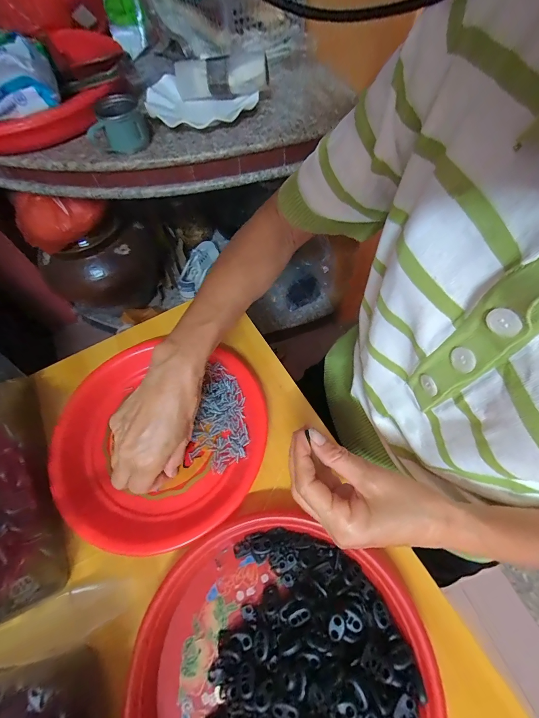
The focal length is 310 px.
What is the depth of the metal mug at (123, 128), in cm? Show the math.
Edge pixels: (87, 133), (151, 133)
Actual size: about 9.4 cm
Size in pixels = 151 - 87 = 64 px
Depth = focal length * actual size / size in pixels = 310 * 9.4 / 64 = 45.5 cm
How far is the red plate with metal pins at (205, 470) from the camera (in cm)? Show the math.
Edge pixels: (49, 447), (265, 447)
Actual size: about 24.0 cm
Size in pixels = 265 - 49 = 216 px
Depth = focal length * actual size / size in pixels = 310 * 24.0 / 216 = 34.4 cm
